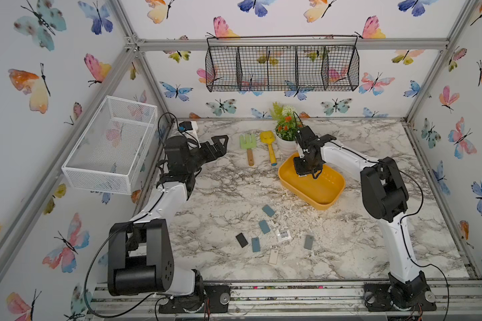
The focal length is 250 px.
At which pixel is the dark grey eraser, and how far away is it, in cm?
(241, 239), 86.8 cm
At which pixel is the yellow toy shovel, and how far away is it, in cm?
(268, 137), 113.6 cm
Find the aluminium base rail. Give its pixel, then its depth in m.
(329, 298), 0.767 m
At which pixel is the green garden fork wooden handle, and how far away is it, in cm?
(248, 142), 114.6 cm
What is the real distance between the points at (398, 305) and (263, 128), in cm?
82.8
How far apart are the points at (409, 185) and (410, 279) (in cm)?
44.7
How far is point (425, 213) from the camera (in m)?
0.94
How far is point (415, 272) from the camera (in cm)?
64.5
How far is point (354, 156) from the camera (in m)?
0.66
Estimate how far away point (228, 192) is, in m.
0.99
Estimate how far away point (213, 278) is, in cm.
79.7
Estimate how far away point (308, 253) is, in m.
0.84
